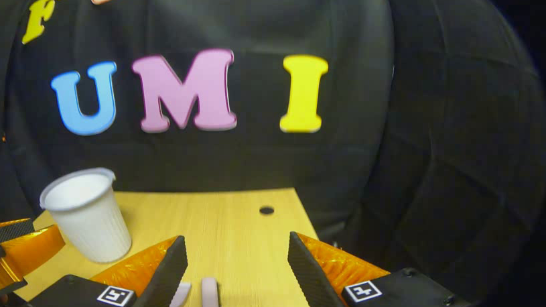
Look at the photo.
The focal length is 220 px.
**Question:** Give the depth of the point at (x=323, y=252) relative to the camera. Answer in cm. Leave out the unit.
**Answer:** 11.7

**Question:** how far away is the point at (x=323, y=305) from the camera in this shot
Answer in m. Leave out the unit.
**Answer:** 0.080

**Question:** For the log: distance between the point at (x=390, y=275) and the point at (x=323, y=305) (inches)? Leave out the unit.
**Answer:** 1.5

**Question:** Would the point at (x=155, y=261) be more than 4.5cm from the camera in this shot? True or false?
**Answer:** true

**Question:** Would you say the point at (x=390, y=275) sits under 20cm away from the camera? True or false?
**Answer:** true

